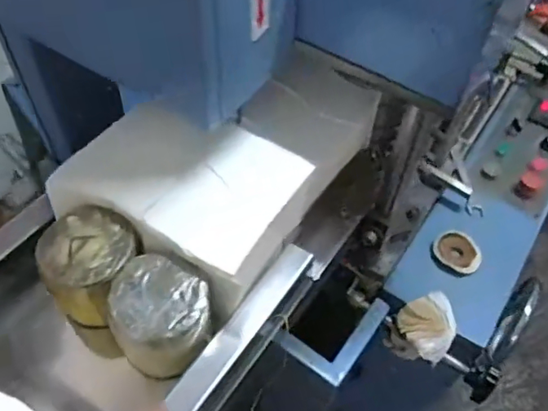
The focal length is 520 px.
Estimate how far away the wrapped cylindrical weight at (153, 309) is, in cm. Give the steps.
Edge pixels: (159, 254), (159, 379)
Actual span ~ 12.6 cm
Span in the image = 379 - 254 = 125 px
Distance from the camera = focal length * actual span / span in the image = 520 * 12.6 / 125 = 52.4 cm
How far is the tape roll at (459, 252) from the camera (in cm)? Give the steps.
Edge pixels: (435, 239), (480, 264)
Actual span ~ 8.2 cm
Span in the image = sqrt((480 - 435)**2 + (264 - 239)**2) = 51 px
Distance from the camera = focal length * actual span / span in the image = 520 * 8.2 / 51 = 83.6 cm
